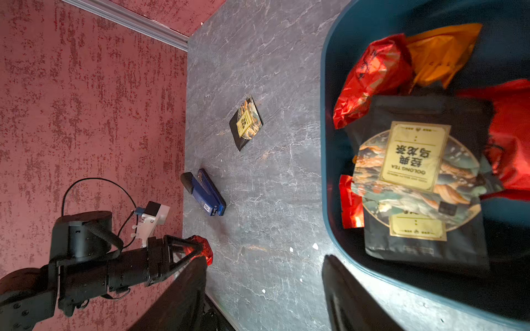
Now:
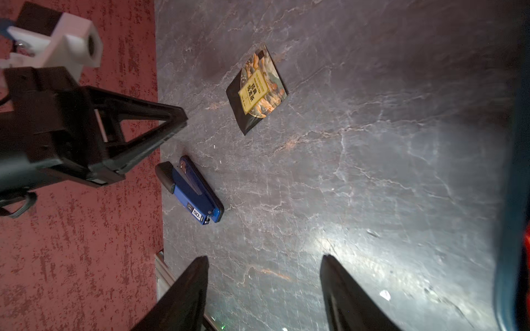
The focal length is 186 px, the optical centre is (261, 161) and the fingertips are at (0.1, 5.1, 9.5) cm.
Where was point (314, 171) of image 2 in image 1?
[277, 171]
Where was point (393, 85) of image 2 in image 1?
[311, 119]
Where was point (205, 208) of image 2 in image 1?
[213, 204]
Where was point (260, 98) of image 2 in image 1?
[248, 127]
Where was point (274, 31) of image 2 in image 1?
[256, 88]
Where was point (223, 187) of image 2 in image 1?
[226, 189]
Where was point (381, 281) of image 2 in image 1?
[312, 238]
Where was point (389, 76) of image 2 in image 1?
[309, 114]
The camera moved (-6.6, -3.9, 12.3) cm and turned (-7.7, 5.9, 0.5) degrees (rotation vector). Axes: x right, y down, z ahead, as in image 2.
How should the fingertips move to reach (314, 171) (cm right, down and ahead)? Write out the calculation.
Match in image 1: (277, 171)
Lens distortion: small
Without the rotation = (277, 171) rotated by (7.7, -5.9, -0.5) degrees = (258, 146)
Shift in x = 258 - 314 = -56 px
Pixels from centre = 258 - 261 = -3 px
Depth = (focal length * move right - pixels from centre * move ahead) / shift = (186 * (-6.6) - (-3) * 12.3) / (-56) = (-1227.6 - (-36.9)) / (-56) = -1190.7 / (-56) = 21.3 cm
Right of the camera = (x - centre x) * depth / focal length = (314 - 261) * 21.3 / 186 = 6.1 cm
Down from the camera = (y - centre y) * depth / focal length = (171 - 161) * 21.3 / 186 = 1.1 cm
From the fingertips = (right, down, depth) - fingertips = (6.1, 1.1, 21.3) - (0.1, 5.1, 9.5) = (6.0, -4.0, 11.8) cm
Is that point where the fingertips would close? no
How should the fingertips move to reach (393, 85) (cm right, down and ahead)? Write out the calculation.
Match in image 1: (311, 119)
Lens distortion: small
Without the rotation = (311, 119) rotated by (7.7, -5.9, -0.5) degrees = (292, 93)
Shift in x = 292 - 393 = -101 px
Pixels from centre = 292 - 261 = 31 px
Depth = (focal length * move right - pixels from centre * move ahead) / shift = (186 * (-6.6) - 31 * 12.3) / (-101) = (-1227.6 - 381.3) / (-101) = -1608.9 / (-101) = 15.9 cm
Right of the camera: about 11.3 cm
Down from the camera: about -6.1 cm
From the fingertips = (right, down, depth) - fingertips = (11.3, -6.1, 15.9) - (0.1, 5.1, 9.5) = (11.2, -11.2, 6.4) cm
Is that point where the fingertips would close? no
